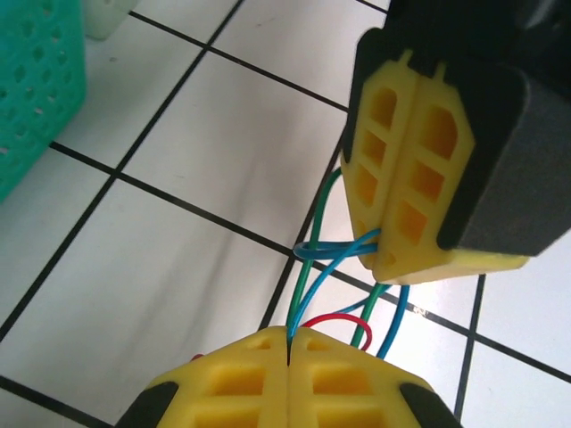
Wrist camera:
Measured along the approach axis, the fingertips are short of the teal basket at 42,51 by 2.9 in.
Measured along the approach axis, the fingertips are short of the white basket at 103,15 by 6.0 in.
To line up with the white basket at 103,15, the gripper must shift left.
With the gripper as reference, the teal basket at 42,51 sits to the left.
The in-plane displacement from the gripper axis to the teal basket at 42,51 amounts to 3.6 in to the left and 2.7 in up.
